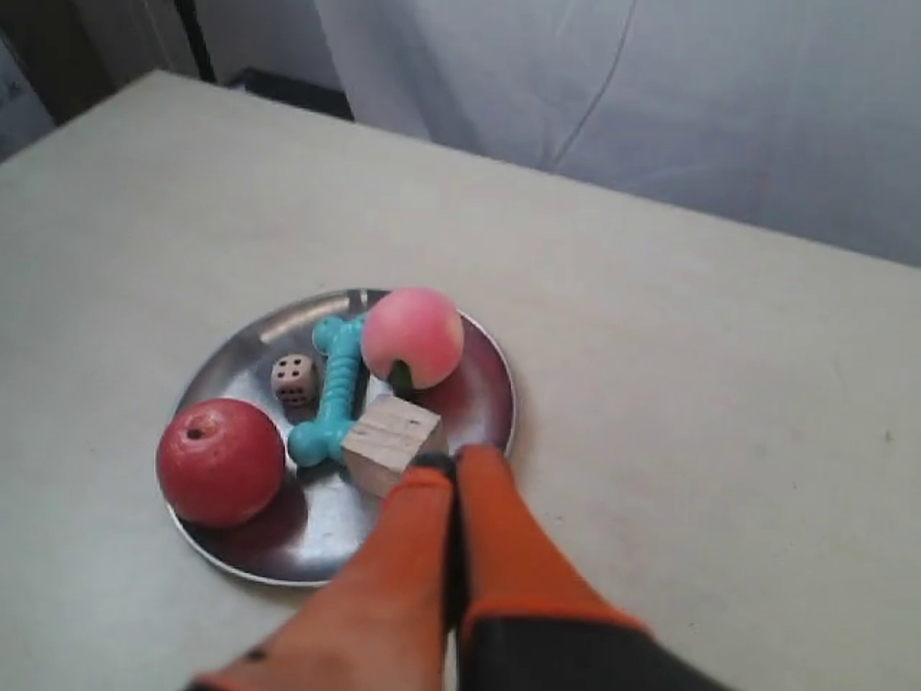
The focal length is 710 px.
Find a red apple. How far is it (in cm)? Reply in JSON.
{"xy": [222, 446], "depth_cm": 44.9}
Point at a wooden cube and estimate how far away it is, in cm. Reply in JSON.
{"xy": [395, 431], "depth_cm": 47.0}
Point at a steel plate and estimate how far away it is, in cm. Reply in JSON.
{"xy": [318, 518], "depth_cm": 48.0}
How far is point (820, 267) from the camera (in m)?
0.610
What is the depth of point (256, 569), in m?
0.451
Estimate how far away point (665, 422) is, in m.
0.514
